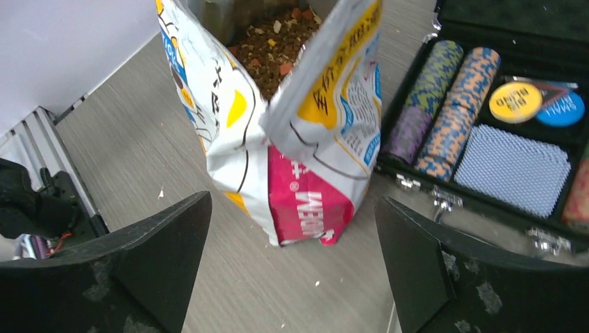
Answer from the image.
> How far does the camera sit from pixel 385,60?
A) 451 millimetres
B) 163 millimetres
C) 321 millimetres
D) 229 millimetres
A) 451 millimetres
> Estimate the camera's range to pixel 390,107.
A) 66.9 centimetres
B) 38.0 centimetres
B) 38.0 centimetres
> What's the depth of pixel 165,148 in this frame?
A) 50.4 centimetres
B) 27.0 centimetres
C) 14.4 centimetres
A) 50.4 centimetres
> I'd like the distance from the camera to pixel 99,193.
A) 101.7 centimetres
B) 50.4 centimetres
B) 50.4 centimetres
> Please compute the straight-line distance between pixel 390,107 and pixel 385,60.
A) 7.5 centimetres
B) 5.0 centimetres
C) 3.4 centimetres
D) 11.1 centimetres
D) 11.1 centimetres
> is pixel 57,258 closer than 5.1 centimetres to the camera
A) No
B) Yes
A) No
